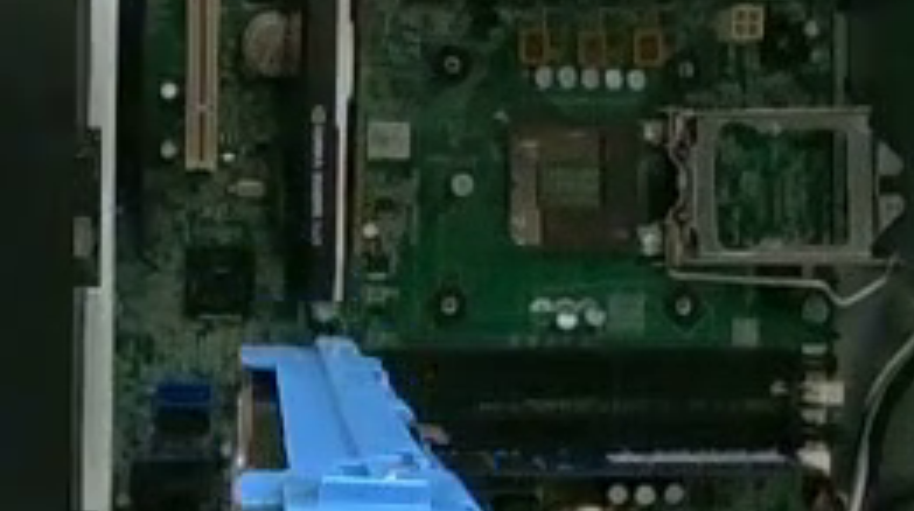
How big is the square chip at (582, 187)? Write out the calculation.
Physical size ≈ 4.0 cm
Endpoints: (509, 187), (635, 187)
Size in the image = 635 - 509 = 126 px
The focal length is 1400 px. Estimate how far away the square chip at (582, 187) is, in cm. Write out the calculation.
Distance from the camera = focal length · physical size / size in the image = 1400 · 4.0 / 126 = 44.4 cm
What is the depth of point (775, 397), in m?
0.432
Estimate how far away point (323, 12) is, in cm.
36.2
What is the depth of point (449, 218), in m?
0.432
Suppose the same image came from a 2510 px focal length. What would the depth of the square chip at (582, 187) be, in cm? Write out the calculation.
Distance from the camera = focal length · physical size / size in the image = 2510 · 4.0 / 126 = 79.7 cm
